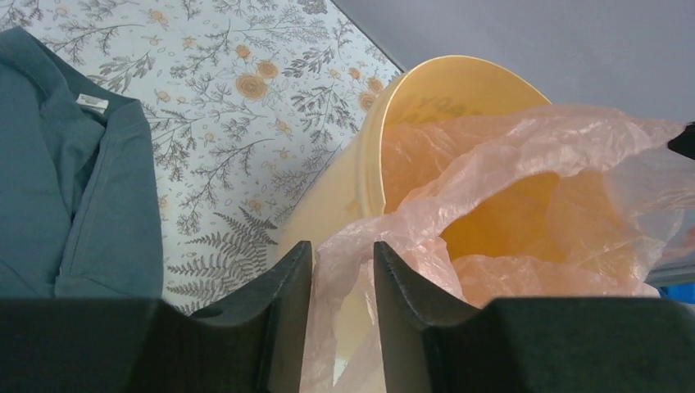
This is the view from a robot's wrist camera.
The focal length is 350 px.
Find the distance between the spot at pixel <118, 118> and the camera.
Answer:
The spot at pixel <118, 118> lies at roughly 346 millimeters from the camera.
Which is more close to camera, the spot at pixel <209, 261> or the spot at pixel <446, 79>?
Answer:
In the comparison between the spot at pixel <209, 261> and the spot at pixel <446, 79>, the closer to the camera is the spot at pixel <446, 79>.
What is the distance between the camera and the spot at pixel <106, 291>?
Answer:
The distance between the lens and the spot at pixel <106, 291> is 289 millimeters.
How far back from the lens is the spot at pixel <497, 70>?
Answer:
Looking through the camera, the spot at pixel <497, 70> is about 277 millimeters away.
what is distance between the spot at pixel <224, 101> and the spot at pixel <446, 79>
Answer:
The Euclidean distance from the spot at pixel <224, 101> to the spot at pixel <446, 79> measures 282 millimeters.
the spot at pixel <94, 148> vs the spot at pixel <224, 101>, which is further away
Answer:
Between the spot at pixel <94, 148> and the spot at pixel <224, 101>, the one lying at greater depth is the spot at pixel <224, 101>.
